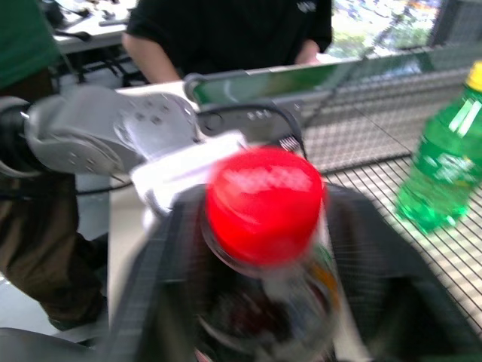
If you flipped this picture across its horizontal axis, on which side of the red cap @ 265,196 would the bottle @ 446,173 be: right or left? right
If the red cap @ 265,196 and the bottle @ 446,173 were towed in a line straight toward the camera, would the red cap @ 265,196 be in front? yes
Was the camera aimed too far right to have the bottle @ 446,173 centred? no
